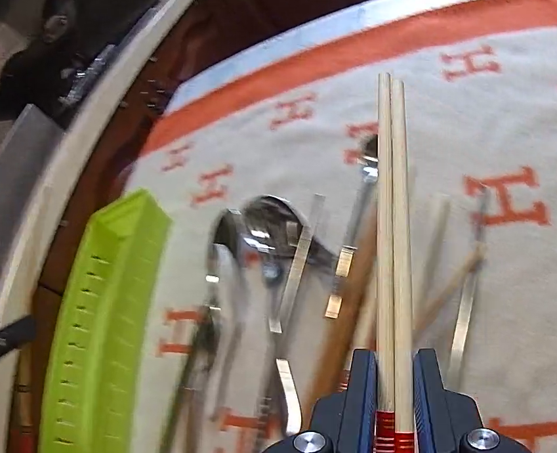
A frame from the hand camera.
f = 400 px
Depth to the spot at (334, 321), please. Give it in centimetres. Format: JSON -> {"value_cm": 23.3}
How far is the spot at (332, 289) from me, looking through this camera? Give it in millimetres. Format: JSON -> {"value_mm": 254}
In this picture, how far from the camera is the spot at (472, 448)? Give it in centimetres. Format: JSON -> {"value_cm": 6.5}
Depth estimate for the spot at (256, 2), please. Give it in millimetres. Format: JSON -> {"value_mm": 944}
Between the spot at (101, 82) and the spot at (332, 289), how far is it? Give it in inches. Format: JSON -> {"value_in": 24.8}
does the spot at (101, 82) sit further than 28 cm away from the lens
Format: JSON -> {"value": true}
